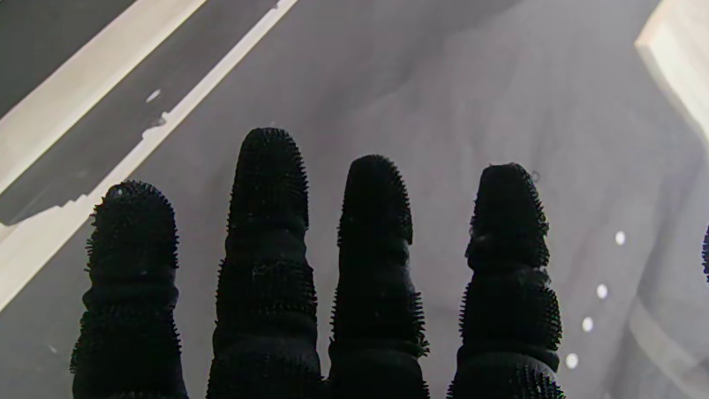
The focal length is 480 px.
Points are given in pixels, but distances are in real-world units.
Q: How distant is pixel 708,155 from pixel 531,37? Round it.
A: Roughly 46 centimetres.
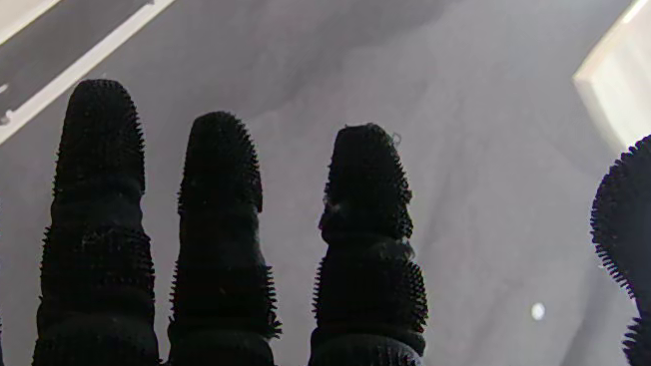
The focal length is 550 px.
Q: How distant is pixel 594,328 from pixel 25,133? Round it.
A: Roughly 76 centimetres.
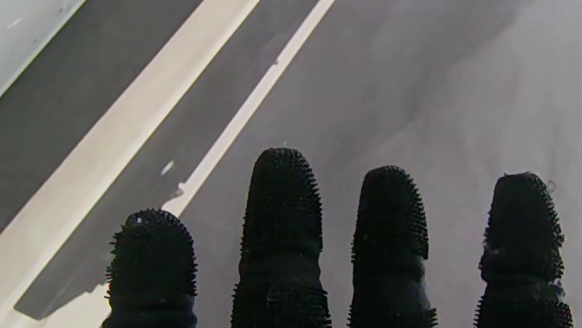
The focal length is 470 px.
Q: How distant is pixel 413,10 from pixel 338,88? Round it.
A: Roughly 15 centimetres.
